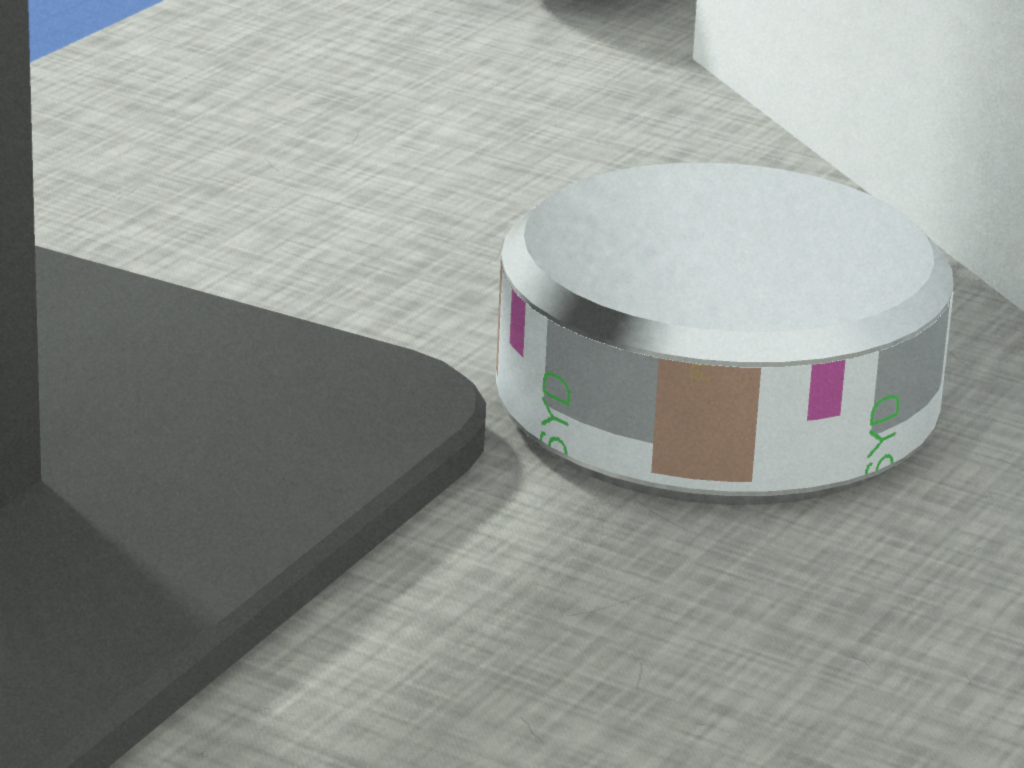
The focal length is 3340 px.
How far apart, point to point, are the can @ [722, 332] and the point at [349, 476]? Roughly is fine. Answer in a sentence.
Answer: I'd say 71 mm.
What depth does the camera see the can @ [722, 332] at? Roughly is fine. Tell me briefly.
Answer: 592 mm.
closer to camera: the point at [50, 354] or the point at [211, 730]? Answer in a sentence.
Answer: Pretty sure it's the point at [211, 730].
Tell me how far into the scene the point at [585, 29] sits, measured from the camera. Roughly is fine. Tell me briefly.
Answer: Maybe 824 mm.
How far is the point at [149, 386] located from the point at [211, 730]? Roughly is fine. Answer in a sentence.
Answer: It's about 103 mm.
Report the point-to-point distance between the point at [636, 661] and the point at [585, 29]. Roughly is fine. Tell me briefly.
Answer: Close to 298 mm.
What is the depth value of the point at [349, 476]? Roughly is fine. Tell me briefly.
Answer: Looks like 591 mm.
